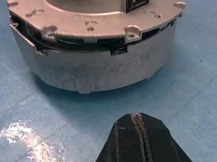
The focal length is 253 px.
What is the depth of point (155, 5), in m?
0.129
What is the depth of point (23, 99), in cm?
15.1
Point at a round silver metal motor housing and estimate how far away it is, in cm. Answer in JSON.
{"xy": [96, 65], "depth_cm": 12.3}
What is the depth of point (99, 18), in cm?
12.2
